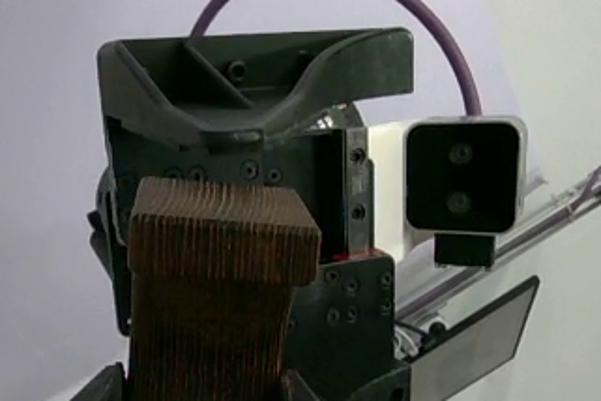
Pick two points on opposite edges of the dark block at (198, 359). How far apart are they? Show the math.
Actual size ~ 2.8 cm
Edge pixels: (130, 354), (281, 366)
Apparent size = sqrt((281 - 130)**2 + (366 - 354)**2) = 151 px
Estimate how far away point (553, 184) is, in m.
1.033
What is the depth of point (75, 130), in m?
0.804
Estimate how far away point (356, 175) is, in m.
0.273
